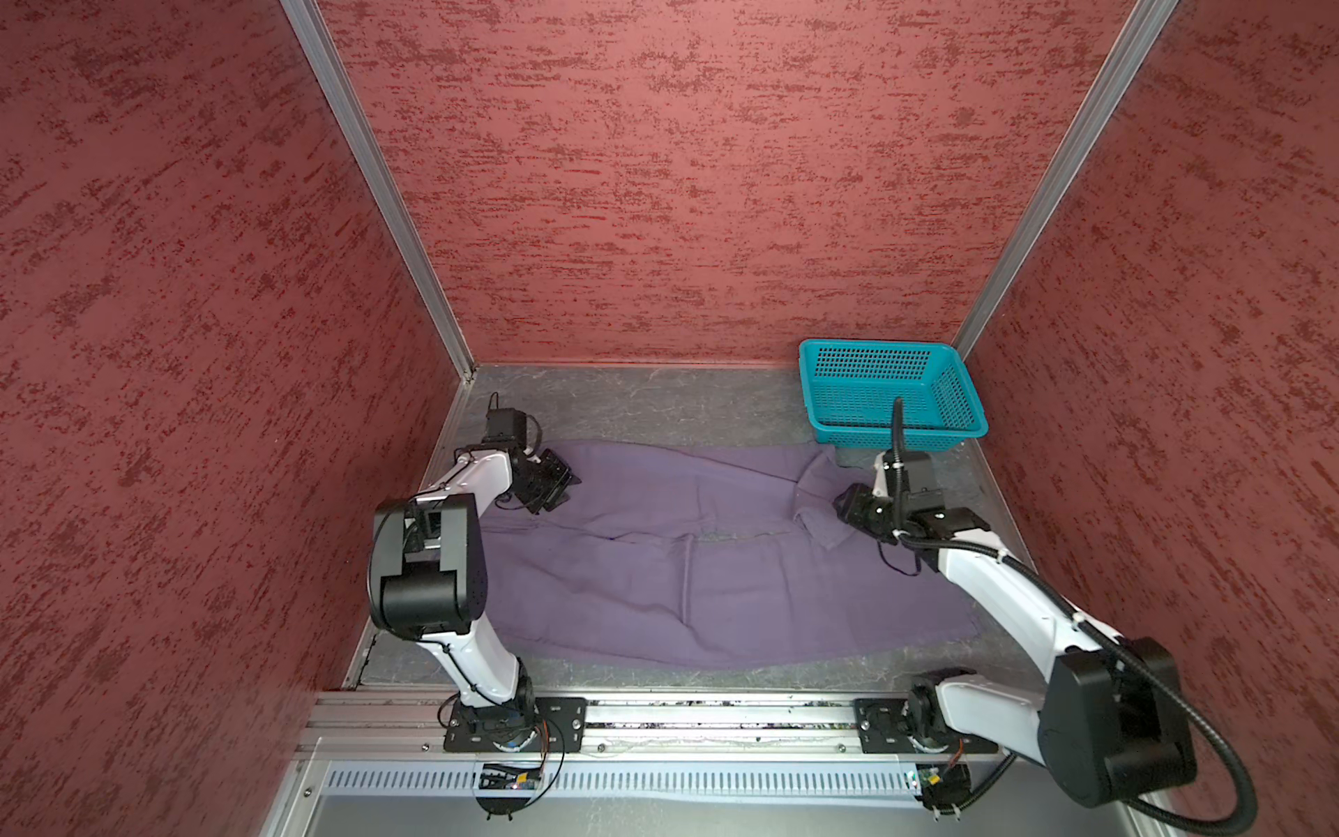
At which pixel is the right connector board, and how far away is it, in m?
(948, 785), 0.716 m
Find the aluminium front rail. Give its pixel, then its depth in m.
(341, 725), 0.764 m
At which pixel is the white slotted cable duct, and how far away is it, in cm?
(336, 779), 71.5 cm
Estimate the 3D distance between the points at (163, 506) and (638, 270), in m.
0.80
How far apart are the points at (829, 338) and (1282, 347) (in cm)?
72.4
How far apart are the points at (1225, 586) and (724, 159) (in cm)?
92.9
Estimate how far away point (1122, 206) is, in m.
0.79
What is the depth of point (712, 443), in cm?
110.4
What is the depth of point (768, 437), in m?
1.11
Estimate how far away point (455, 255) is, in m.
1.04
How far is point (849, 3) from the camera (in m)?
0.71
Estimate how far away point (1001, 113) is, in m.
0.83
